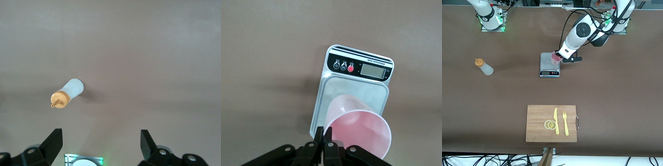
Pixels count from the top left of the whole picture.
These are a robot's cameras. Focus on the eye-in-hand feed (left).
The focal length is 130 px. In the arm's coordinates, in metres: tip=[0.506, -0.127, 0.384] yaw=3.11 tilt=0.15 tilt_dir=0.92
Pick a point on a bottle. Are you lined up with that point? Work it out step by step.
Bottle: pixel (68, 94)
Going straight down, the gripper lands at: (116, 75)
Gap right in the image ≈ -0.150 m
Gap up in the image ≈ -0.037 m
Image right, in the arm's axes = (cos(yaw), sin(yaw)) = (cos(3.11), sin(3.11)) = (-1.000, 0.032)
Image up, in the arm's axes = (-sin(yaw), cos(yaw)) = (-0.032, -1.000)
Move = gap right × image right + gap up × image up = -0.150 × (-1.000, 0.032) + (-0.037) × (-0.032, -1.000) = (0.151, 0.032) m
New position = tip + move = (0.506, -0.127) + (0.151, 0.032) = (0.657, -0.095) m
Length of the move = √(0.151² + 0.032²) = 0.154 m
Lined up (within 0.02 m)? 0.154 ≥ 0.02, so no
